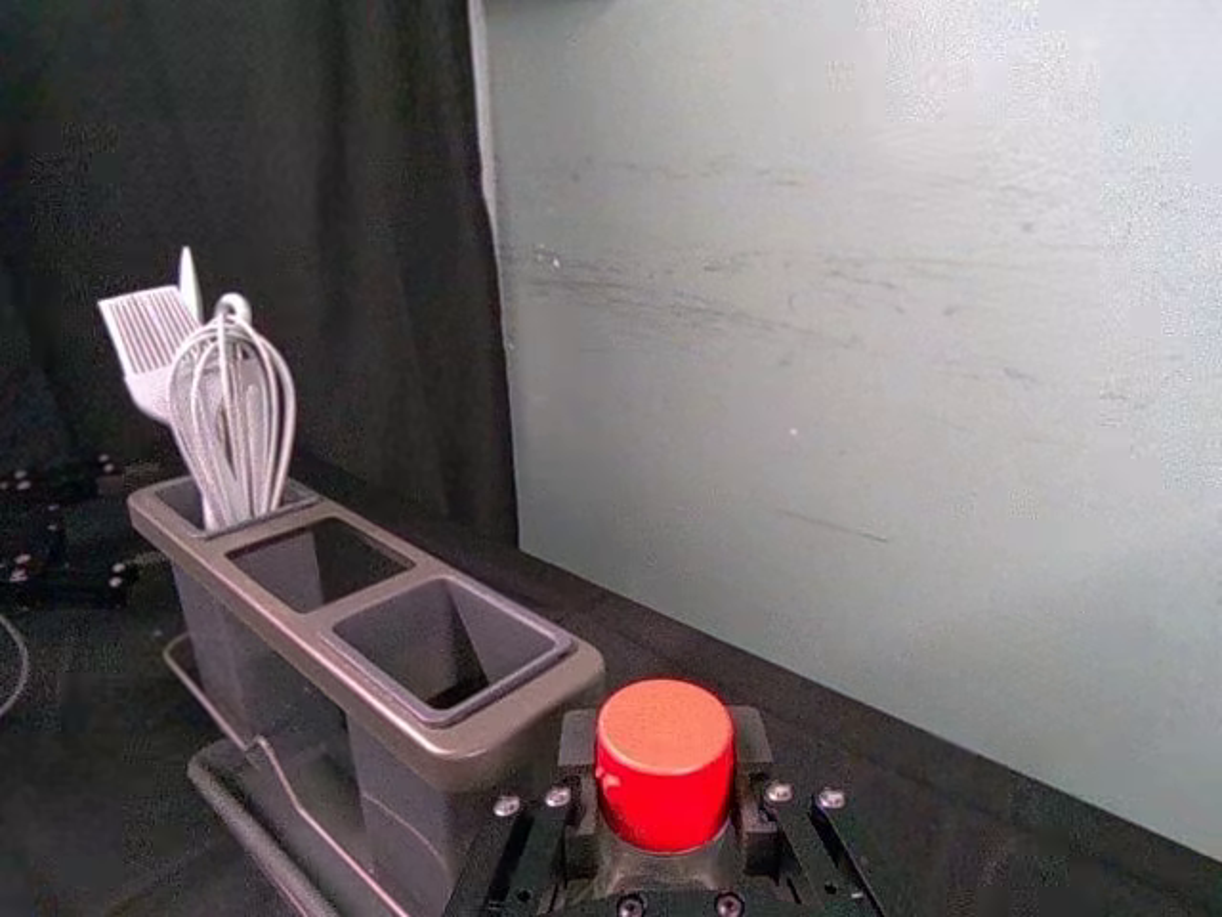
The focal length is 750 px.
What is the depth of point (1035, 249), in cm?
57.7
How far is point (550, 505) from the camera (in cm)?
103.5
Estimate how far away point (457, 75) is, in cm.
85.9
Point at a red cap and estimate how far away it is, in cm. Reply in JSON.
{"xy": [661, 767], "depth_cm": 13.4}
